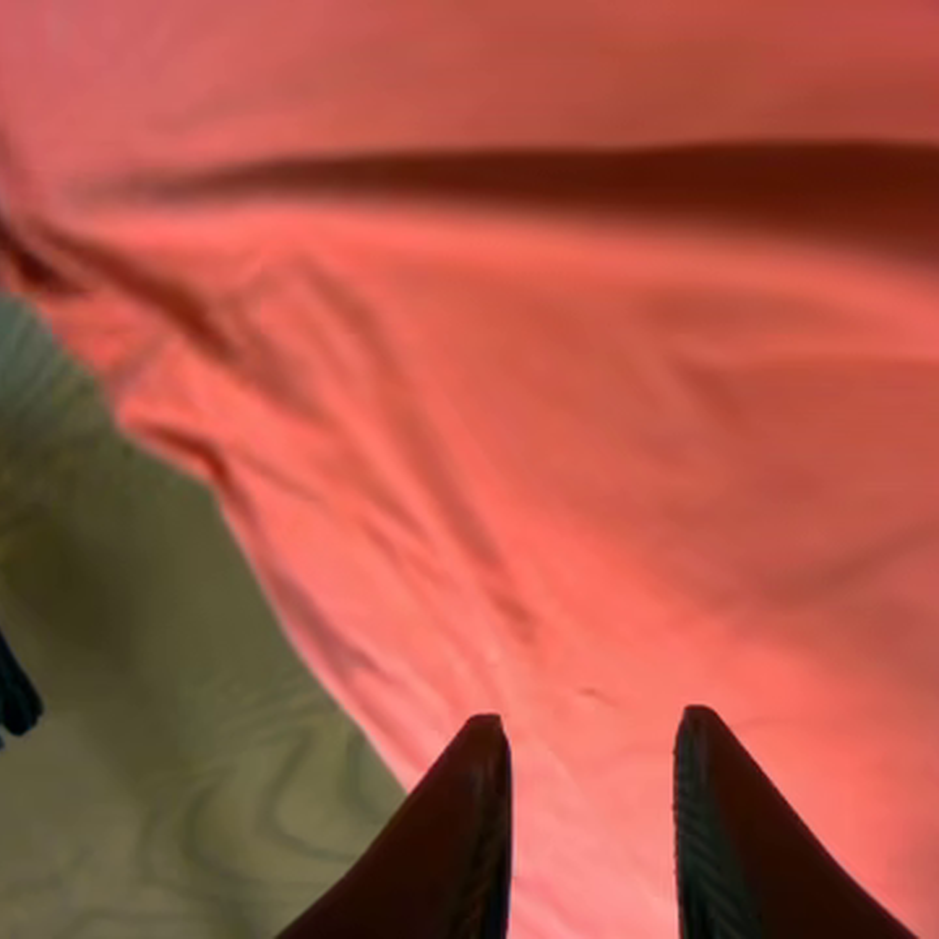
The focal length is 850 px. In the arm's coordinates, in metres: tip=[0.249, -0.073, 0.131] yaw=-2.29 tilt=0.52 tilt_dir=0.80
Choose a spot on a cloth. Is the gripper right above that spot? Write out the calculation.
Cloth: pixel (807, 392)
Going straight down, the gripper lands at: (878, 407)
Offset right in the picture ≈ -0.018 m
Offset up in the picture ≈ 0.001 m
Picture right, in the arm's axes = (cos(yaw), sin(yaw)) = (cos(-2.29), sin(-2.29)) = (-0.659, -0.752)
Picture up, in the arm's axes = (-sin(yaw), cos(yaw)) = (0.752, -0.659)
Move = offset right × picture right + offset up × picture up = -0.018 × (-0.659, -0.752) + 0.001 × (0.752, -0.659) = (0.013, 0.013) m
New position = tip + move = (0.249, -0.073) + (0.013, 0.013) = (0.262, -0.060) m
Distance to move = √(0.013² + 0.013²) = 0.018 m
Lined up (within 0.02 m)? 0.018 < 0.02, so yes
